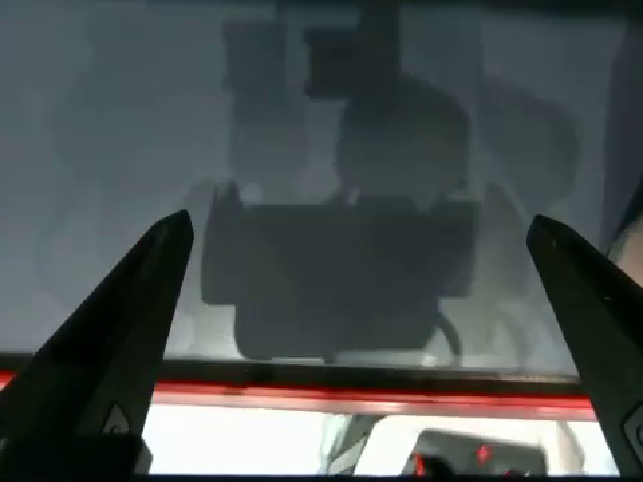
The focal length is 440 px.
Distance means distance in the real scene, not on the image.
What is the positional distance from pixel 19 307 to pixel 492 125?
0.581 ft

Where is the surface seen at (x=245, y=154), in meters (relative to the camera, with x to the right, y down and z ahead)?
(-0.026, -0.030, 0.154)

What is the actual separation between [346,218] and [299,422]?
0.079 meters

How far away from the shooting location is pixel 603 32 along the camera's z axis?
15.3 cm

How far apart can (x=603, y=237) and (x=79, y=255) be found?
0.607 ft

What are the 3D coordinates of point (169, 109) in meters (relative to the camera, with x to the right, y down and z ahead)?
(-0.052, -0.046, 0.154)

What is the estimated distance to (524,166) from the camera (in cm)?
15.4

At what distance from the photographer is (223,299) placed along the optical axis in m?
0.154

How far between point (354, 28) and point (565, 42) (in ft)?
0.246

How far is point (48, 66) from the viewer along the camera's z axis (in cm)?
15.4

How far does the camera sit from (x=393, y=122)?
0.154 metres

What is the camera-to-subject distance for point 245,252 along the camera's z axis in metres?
0.155

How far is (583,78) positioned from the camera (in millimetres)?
154

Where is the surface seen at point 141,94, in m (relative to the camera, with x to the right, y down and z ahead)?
(-0.062, -0.051, 0.154)

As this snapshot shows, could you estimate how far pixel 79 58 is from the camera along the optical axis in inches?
6.06

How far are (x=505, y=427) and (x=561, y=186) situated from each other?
0.094 meters

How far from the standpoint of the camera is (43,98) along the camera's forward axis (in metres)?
0.154

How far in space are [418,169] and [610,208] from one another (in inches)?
2.77
